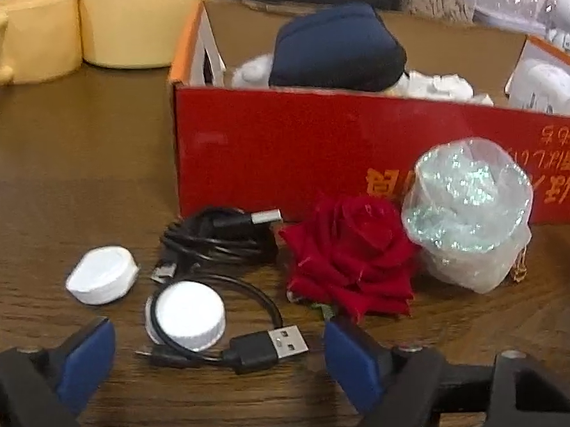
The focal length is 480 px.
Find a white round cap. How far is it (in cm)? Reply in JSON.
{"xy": [189, 318], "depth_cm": 17.1}
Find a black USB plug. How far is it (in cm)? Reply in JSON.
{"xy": [275, 347], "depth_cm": 16.4}
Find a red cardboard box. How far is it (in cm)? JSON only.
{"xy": [352, 139], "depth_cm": 20.4}
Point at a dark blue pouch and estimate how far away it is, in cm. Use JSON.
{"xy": [339, 50], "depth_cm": 21.7}
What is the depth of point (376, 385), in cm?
9.9
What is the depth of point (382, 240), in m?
0.177
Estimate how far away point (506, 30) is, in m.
0.383
